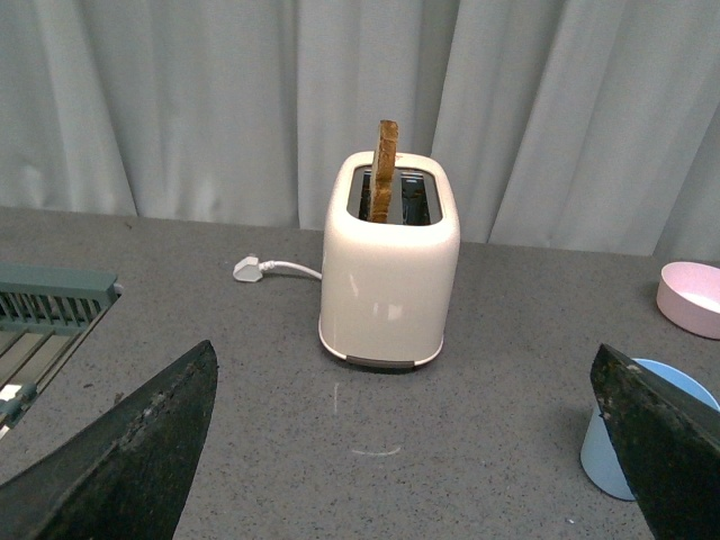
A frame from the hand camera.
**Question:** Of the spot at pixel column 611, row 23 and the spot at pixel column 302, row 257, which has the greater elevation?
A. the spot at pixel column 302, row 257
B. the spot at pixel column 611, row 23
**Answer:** B.

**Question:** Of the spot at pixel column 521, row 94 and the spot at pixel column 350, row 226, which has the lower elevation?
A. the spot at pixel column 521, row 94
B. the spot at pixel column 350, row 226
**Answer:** B.

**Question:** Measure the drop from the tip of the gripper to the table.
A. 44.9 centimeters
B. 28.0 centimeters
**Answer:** B.

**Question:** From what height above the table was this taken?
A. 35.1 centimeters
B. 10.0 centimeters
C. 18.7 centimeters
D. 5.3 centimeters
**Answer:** A.

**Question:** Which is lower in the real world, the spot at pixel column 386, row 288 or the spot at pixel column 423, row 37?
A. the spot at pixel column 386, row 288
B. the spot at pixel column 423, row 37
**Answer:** A.

